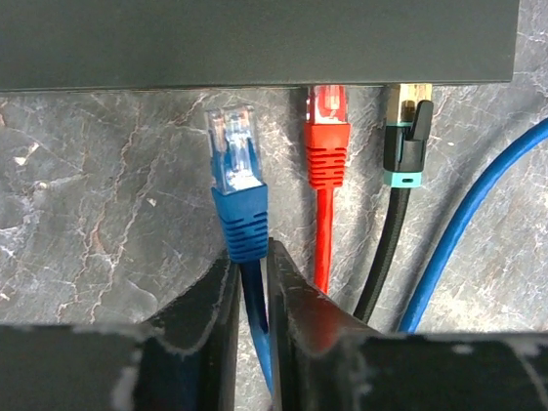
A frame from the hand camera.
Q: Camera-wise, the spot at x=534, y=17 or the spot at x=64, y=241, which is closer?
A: spot at x=64, y=241
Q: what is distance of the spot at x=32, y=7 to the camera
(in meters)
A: 0.101
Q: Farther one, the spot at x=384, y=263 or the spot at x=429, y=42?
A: spot at x=384, y=263
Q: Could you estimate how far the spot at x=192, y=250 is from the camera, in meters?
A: 0.150
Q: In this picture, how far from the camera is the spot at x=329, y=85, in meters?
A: 0.132
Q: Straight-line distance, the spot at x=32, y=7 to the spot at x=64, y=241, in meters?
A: 0.073
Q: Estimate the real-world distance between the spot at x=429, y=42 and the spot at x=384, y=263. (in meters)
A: 0.075
